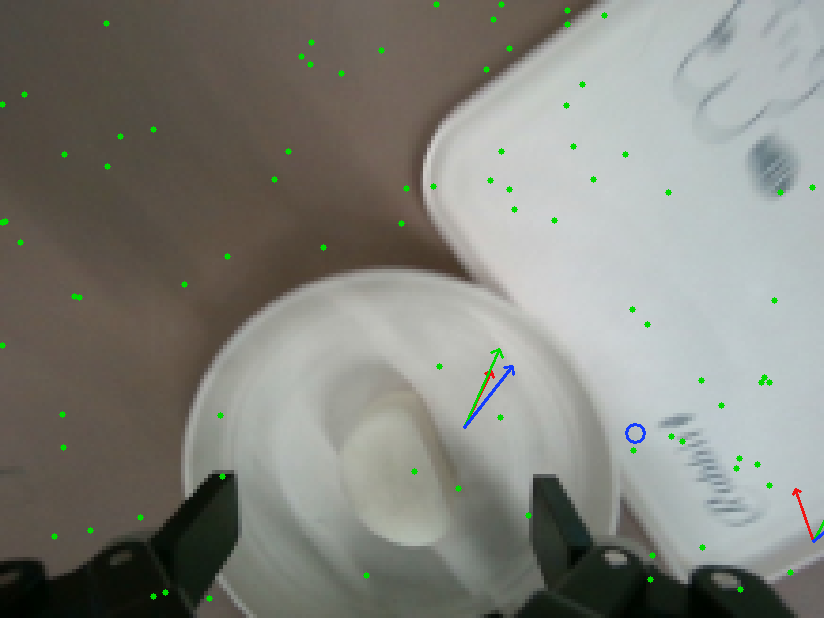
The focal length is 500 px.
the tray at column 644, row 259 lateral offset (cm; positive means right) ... +11.5
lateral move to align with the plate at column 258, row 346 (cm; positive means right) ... -6.0
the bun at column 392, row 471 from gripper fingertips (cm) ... 6.5
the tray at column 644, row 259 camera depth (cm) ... 22.8
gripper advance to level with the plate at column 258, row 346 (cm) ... 6.2
